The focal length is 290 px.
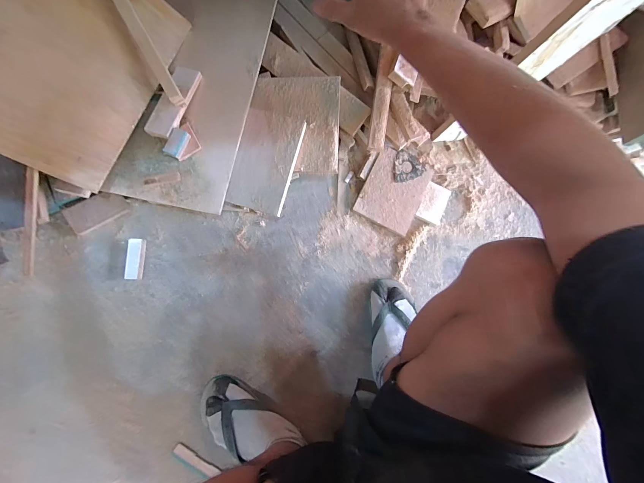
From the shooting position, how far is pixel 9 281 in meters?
0.589

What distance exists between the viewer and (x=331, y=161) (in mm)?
554

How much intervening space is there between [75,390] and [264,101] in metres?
0.681

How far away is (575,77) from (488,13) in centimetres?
23.9

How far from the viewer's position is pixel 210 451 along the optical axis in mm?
589

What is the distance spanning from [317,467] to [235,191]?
453 millimetres

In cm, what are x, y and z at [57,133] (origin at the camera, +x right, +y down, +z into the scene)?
(-43.4, -17.7, 47.1)

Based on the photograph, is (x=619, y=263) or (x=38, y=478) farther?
(x=38, y=478)

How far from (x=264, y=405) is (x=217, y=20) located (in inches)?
30.17

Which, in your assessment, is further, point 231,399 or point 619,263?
point 231,399

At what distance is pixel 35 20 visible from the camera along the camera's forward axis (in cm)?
44.0

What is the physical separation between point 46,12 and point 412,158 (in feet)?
2.284

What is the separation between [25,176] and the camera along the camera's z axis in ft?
1.513

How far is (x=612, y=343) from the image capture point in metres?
0.165

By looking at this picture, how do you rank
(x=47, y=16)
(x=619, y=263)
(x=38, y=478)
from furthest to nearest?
1. (x=38, y=478)
2. (x=47, y=16)
3. (x=619, y=263)

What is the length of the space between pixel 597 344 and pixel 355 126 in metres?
0.520

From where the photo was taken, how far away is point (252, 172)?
1.794ft

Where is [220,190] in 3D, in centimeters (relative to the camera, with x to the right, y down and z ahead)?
(-19.0, -9.6, 53.7)

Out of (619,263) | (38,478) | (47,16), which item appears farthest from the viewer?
(38,478)

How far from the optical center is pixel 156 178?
54.1 cm

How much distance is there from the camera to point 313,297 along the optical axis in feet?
2.041

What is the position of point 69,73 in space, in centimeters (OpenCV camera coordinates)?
(-41.3, -27.4, 46.8)

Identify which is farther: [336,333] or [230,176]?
[336,333]
